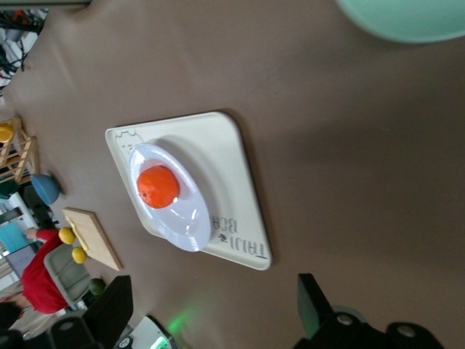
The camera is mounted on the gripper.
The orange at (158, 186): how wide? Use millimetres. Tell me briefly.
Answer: The orange at (158, 186) has a width of 70 millimetres.
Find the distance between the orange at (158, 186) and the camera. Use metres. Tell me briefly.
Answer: From the lens, the orange at (158, 186) is about 0.48 metres away.
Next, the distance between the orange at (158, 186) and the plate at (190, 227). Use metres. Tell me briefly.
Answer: Going straight from the orange at (158, 186) to the plate at (190, 227) covers 0.12 metres.
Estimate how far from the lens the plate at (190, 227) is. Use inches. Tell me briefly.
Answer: The plate at (190, 227) is at a depth of 22 inches.
